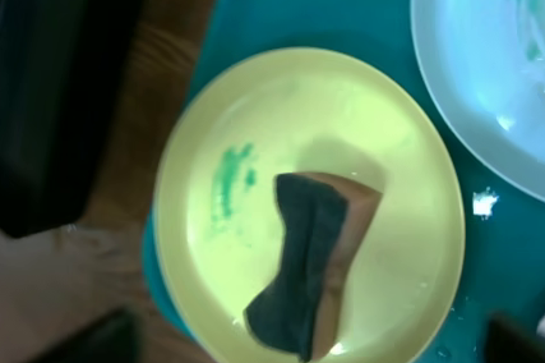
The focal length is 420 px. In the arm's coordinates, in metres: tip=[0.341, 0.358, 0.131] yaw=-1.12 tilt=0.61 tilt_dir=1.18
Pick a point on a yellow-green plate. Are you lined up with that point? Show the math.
Yellow-green plate: pixel (389, 139)
Going straight down, the gripper lands at: (416, 247)
Error right in the picture ≈ -0.013 m
Error up in the picture ≈ 0.055 m
Picture right, in the arm's axes = (cos(yaw), sin(yaw)) = (cos(-1.12), sin(-1.12)) = (0.436, -0.900)
Picture up, in the arm's axes = (-sin(yaw), cos(yaw)) = (0.900, 0.436)
Move = error right × picture right + error up × picture up = -0.013 × (0.436, -0.900) + 0.055 × (0.900, 0.436) = (0.044, 0.036) m
New position = tip + move = (0.341, 0.358) + (0.044, 0.036) = (0.385, 0.394) m
Distance to move = √(0.044² + 0.036²) = 0.057 m
Lined up (within 0.02 m)? 0.057 ≥ 0.02, so no
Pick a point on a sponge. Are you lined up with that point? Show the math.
Sponge: pixel (306, 261)
Going straight down, the gripper lands at: (416, 247)
Error right in the picture ≈ -0.049 m
Error up in the picture ≈ -0.006 m
Picture right, in the arm's axes = (cos(yaw), sin(yaw)) = (cos(-1.12), sin(-1.12)) = (0.436, -0.900)
Picture up, in the arm's axes = (-sin(yaw), cos(yaw)) = (0.900, 0.436)
Move = error right × picture right + error up × picture up = -0.049 × (0.436, -0.900) + (-0.006) × (0.900, 0.436) = (-0.027, 0.041) m
New position = tip + move = (0.341, 0.358) + (-0.027, 0.041) = (0.314, 0.399) m
Distance to move = √((-0.027)² + 0.041²) = 0.049 m
Lined up (within 0.02 m)? 0.049 ≥ 0.02, so no
